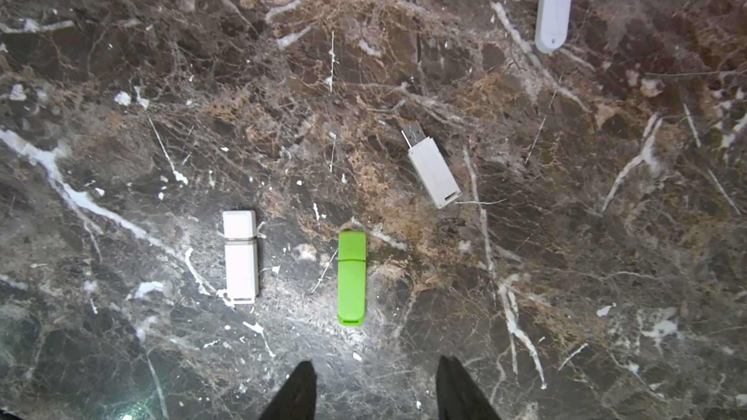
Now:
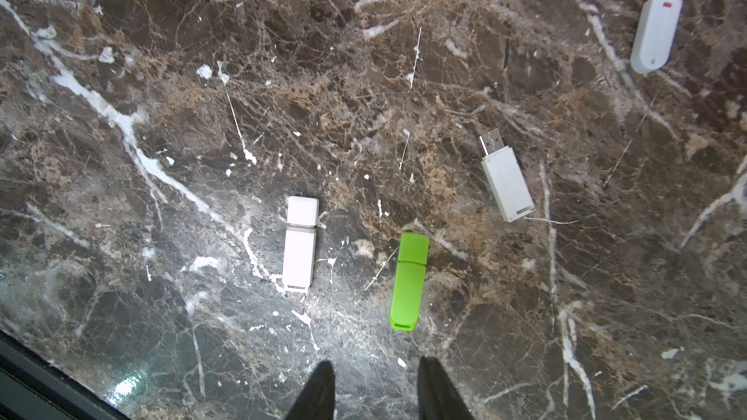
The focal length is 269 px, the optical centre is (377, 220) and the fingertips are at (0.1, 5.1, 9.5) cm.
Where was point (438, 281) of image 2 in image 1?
[381, 273]
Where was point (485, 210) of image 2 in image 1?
[418, 200]
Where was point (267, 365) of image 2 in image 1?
[226, 378]
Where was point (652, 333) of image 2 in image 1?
[585, 294]
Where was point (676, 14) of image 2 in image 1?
out of view
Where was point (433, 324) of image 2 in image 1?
[382, 315]
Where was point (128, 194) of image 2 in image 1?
[60, 230]
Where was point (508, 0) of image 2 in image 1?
out of view
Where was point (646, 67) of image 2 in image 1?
[548, 47]
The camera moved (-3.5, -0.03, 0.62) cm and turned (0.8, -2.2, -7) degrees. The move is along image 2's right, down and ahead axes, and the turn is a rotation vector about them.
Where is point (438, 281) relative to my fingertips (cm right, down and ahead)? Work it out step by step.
Match in image 1: (381, 273)
Lens distortion: small
With the camera's turn undone = (381, 273) rotated by (-0.8, 2.2, 7) degrees = (385, 278)
Disparity in x = 385 − 438 = -53 px
Pixels from centre = 385 − 377 = 8 px
Depth = (focal length × move right − pixels from centre × move ahead) / disparity = (269 × (-3.5) − 8 × 0.62) / (-53) = (-941.5 − 4.96) / (-53) = -946.46 / (-53) = 17.9 cm
Right of the camera ≈ 4.1 cm
Down from the camera ≈ 3.8 cm
From the fingertips = (right, down, depth) − fingertips = (4.1, 3.8, 17.9) − (0.1, 5.1, 9.5) = (4.0, -1.3, 8.4) cm
Is that point where the fingertips would close? no
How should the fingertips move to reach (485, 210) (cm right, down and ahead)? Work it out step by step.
Match in image 1: (418, 200)
Lens distortion: small
With the camera's turn undone = (418, 200) rotated by (-0.8, 2.2, 7) degrees = (430, 209)
Disparity in x = 430 − 485 = -55 px
Pixels from centre = 430 − 377 = 53 px
Depth = (focal length × move right − pixels from centre × move ahead) / disparity = (269 × (-3.5) − 53 × 0.62) / (-55) = (-941.5 − 32.86) / (-55) = -974.36 / (-55) = 17.7 cm
Right of the camera = (x − centre x) × depth / focal length = (485 − 377) × 17.7 / 269 = 7.1 cm
Down from the camera = (y − centre y) × depth / focal length = (210 − 220) × 17.7 / 269 = -0.7 cm
From the fingertips = (right, down, depth) − fingertips = (7.1, -0.7, 17.7) − (0.1, 5.1, 9.5) = (7.0, -5.8, 8.2) cm
Is that point where the fingertips would close? no
